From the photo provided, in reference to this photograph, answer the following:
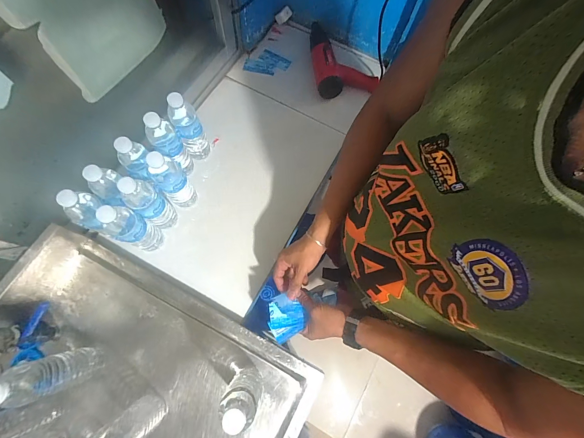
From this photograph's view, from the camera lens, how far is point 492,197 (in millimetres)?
246

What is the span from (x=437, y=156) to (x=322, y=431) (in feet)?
4.827

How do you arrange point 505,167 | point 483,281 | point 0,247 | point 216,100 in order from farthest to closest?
point 216,100 > point 0,247 > point 483,281 > point 505,167

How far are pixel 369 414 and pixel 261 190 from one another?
1.307 m

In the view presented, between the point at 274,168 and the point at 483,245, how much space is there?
641 millimetres

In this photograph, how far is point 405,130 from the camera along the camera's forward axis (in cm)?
31.8

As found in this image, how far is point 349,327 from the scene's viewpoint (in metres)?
0.516

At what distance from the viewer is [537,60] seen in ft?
0.660

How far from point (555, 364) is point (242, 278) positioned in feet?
2.102

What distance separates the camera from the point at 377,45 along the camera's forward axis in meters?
0.937

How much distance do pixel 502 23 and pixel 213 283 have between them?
709 millimetres

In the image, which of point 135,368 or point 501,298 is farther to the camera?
point 135,368

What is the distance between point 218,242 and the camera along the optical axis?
0.765 metres

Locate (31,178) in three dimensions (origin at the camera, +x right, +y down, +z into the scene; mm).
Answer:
(-518, -80, 569)

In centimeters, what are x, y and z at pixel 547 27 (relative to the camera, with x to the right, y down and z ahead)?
(17.0, -12.8, 19.1)

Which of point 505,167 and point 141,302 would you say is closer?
point 505,167

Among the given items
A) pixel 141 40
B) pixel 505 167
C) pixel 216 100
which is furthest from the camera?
pixel 216 100

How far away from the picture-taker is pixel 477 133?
246 mm

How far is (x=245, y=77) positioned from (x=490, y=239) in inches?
34.67

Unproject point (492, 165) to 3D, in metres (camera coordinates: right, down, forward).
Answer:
(0.170, -0.045, 0.242)

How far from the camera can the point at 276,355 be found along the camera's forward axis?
0.606m

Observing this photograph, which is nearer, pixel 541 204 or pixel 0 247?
pixel 541 204

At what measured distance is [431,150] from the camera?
0.929 ft
